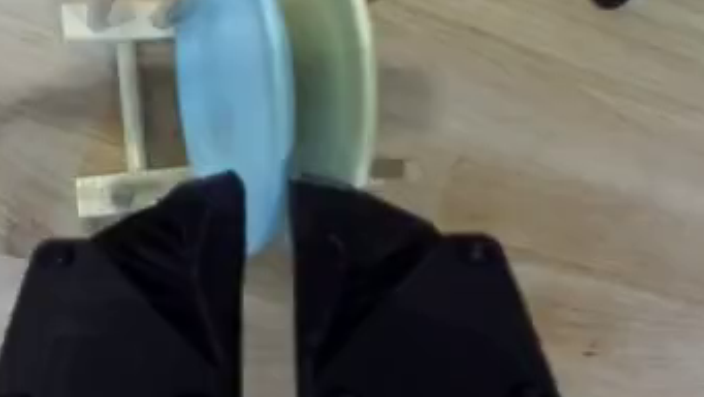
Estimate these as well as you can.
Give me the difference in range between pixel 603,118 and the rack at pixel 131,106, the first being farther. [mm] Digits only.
94
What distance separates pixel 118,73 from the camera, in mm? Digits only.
295
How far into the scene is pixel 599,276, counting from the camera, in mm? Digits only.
387
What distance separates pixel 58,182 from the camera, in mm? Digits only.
290
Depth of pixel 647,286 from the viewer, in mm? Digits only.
398
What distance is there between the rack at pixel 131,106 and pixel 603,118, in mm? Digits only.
229
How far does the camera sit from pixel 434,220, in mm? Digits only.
353
